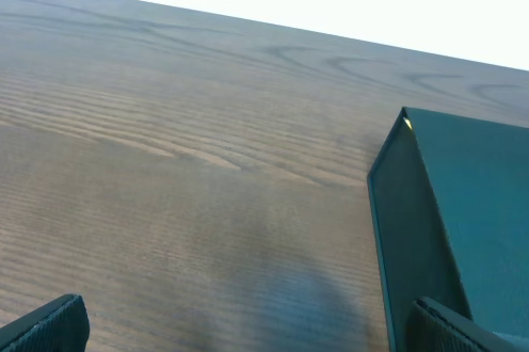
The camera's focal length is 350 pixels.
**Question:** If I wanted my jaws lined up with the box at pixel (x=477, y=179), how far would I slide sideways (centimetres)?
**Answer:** Right: 14.9 cm.

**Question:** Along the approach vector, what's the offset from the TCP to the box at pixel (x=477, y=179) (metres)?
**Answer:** 0.129 m.

